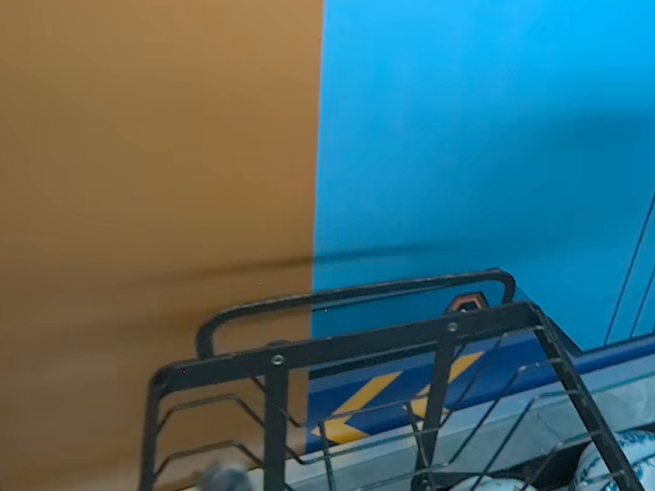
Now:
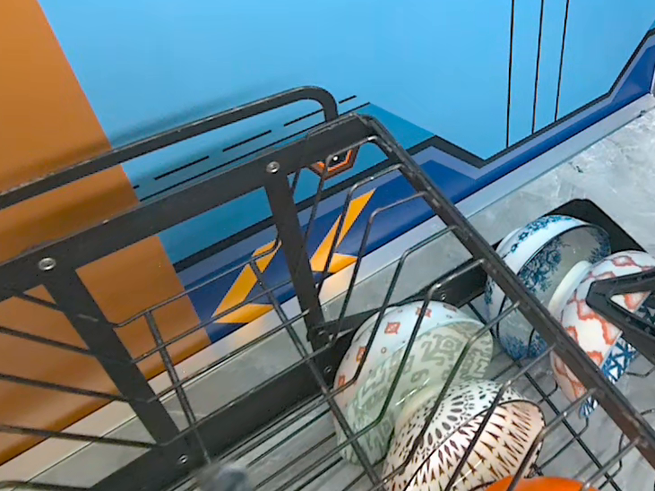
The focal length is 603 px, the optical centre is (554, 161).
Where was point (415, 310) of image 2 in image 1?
[513, 488]
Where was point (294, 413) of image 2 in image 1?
out of view
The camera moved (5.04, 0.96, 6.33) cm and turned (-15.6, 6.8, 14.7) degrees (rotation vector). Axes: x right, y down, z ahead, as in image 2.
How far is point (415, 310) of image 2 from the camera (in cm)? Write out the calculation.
Match in image 1: (513, 488)
Lens distortion: small, but non-square pixels can throw off triangulation
Depth ~ 39.6 cm
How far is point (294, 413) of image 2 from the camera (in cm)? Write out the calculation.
Match in image 1: out of view, so can't triangulate
Depth ~ 44.2 cm
